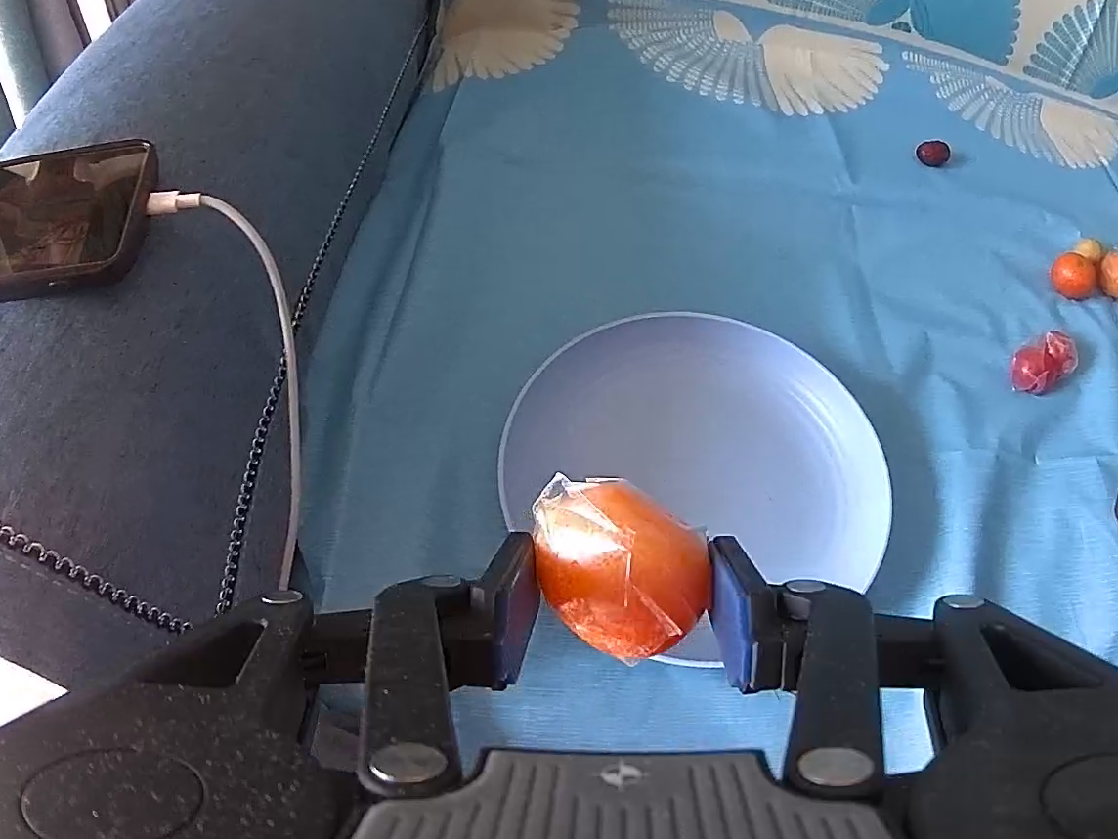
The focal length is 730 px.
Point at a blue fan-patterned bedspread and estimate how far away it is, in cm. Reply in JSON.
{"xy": [601, 153], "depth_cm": 52.1}
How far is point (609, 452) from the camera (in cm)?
37.0
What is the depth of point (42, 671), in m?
0.165
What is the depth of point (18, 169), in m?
0.228
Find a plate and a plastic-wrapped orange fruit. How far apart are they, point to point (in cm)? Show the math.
Plate: pixel (715, 417), depth ≈ 39.1 cm
Plastic-wrapped orange fruit: pixel (628, 576), depth ≈ 13.2 cm
Offset across the image ≈ 5.0 cm
Depth offset = 39.1 − 13.2 = 25.9 cm
Distance = √(offset across the image² + depth offset²) = √(5.0² + 25.9²) = 26.4 cm
